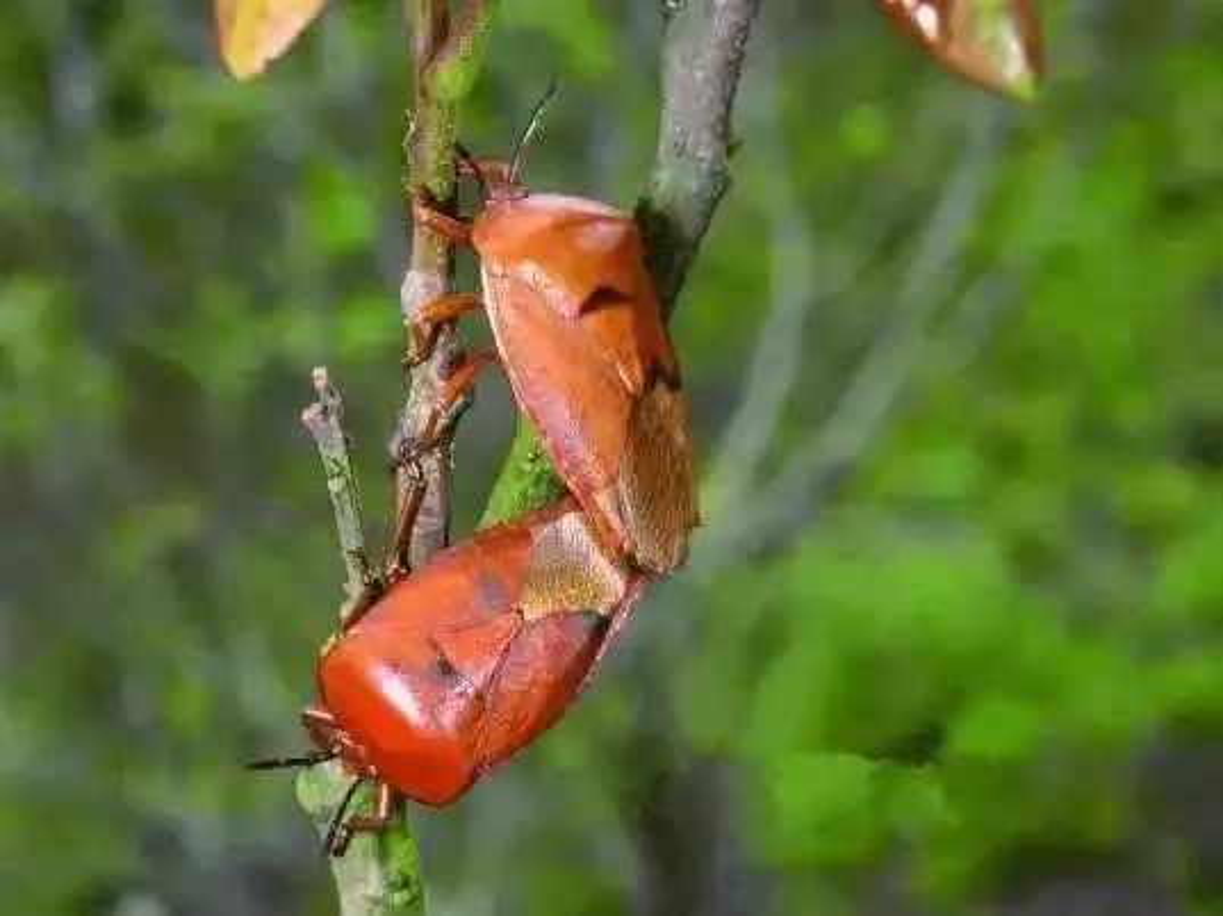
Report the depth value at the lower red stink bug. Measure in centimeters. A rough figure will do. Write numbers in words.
Eighteen centimetres

